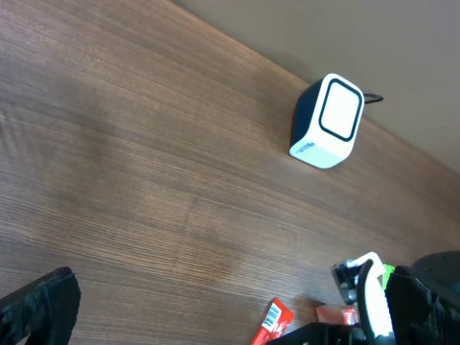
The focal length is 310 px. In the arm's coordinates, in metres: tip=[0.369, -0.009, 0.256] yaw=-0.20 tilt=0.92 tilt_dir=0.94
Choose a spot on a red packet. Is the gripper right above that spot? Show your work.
Red packet: at (279, 316)
Spot straight below the gripper: (106, 284)
Gap right in the picture ≈ 0.217 m
Gap up in the picture ≈ -0.038 m
Picture right, in the arm's axes = (cos(yaw), sin(yaw)) = (cos(-0.20), sin(-0.20)) = (0.980, -0.199)
Picture up, in the arm's axes = (-sin(yaw), cos(yaw)) = (0.199, 0.980)
Move = gap right × picture right + gap up × picture up = 0.217 × (0.980, -0.199) + (-0.038) × (0.199, 0.980) = (0.205, -0.080) m
Goal = tip + move = (0.369, -0.009) + (0.205, -0.080) = (0.574, -0.089) m
Length of the move = √(0.205² + (-0.080)²) = 0.220 m
Lined up (within 0.02 m)? 0.220 ≥ 0.02, so no
